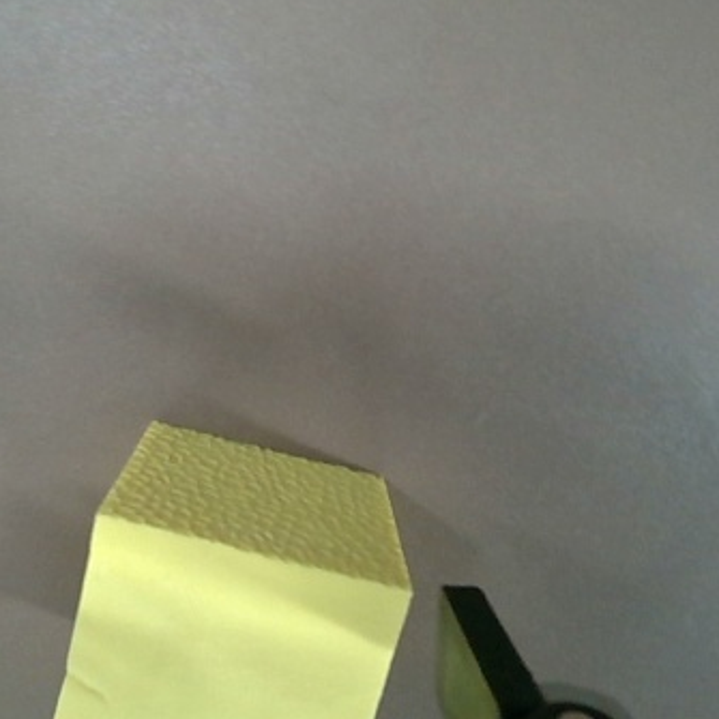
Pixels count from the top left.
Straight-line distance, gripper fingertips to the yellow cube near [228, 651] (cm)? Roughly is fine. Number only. 1
